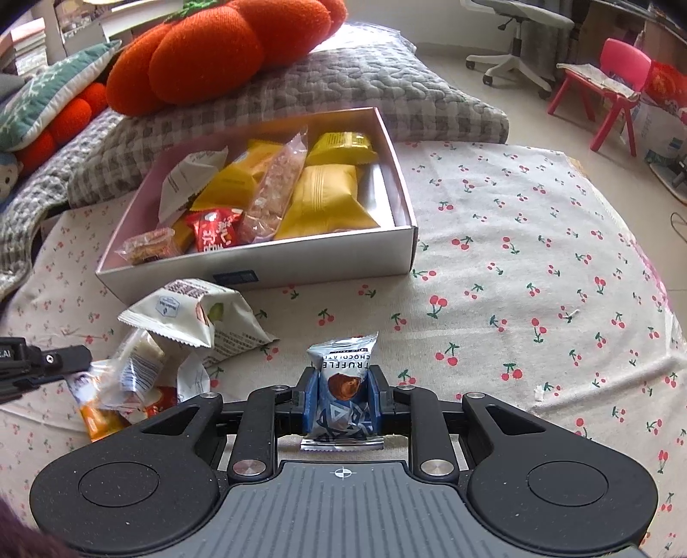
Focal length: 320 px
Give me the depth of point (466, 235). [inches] 9.7
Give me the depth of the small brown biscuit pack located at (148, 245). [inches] 7.9
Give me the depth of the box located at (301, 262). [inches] 8.3
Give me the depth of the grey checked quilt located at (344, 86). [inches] 12.4
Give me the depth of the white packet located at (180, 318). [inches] 6.3
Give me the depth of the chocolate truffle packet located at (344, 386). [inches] 4.6
